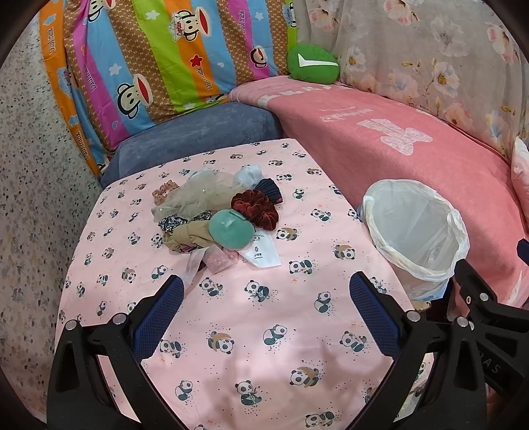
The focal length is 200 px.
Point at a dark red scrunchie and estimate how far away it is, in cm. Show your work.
Location: (255, 207)
Edges: (238, 193), (277, 222)
Size in pixels = √((277 - 238)² + (222 - 193)²) = 49 px
Real size ≈ 8.3 cm
Distance from the camera = focal length × real size / size in pixels = 200 × 8.3 / 49 = 33.9 cm
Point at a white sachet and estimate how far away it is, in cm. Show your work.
Location: (261, 253)
Edges: (252, 241), (280, 265)
Size in pixels = √((280 - 252)² + (265 - 241)²) = 37 px
Real size ≈ 5.8 cm
Distance from the camera = focal length × real size / size in pixels = 200 × 5.8 / 37 = 31.4 cm
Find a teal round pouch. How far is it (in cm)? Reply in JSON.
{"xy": [230, 229], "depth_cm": 30.0}
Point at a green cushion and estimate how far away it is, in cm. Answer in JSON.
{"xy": [312, 63], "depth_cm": 102.6}
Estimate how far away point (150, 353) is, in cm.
6.3
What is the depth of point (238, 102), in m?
1.02
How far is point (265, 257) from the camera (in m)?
0.31
